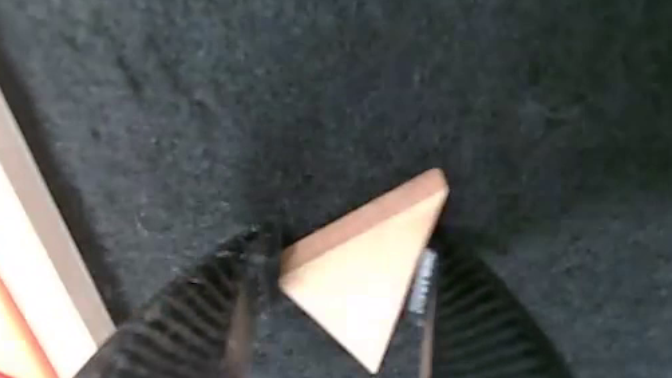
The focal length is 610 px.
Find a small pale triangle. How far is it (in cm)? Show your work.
Position in the image: (360, 276)
Edges: (311, 234), (416, 275)
Span in pixels = √((416 − 311)² + (275 − 234)²) = 113 px
Real span ≈ 2.1 cm
Distance from the camera = focal length × real span ÷ span in pixels = 610 × 2.1 ÷ 113 = 11.3 cm
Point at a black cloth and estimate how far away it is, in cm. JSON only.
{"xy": [320, 10], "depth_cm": 8.8}
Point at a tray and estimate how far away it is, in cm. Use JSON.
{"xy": [0, 156], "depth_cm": 9.5}
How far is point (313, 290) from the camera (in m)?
0.11
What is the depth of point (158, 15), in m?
0.09
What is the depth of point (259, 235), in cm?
11.0
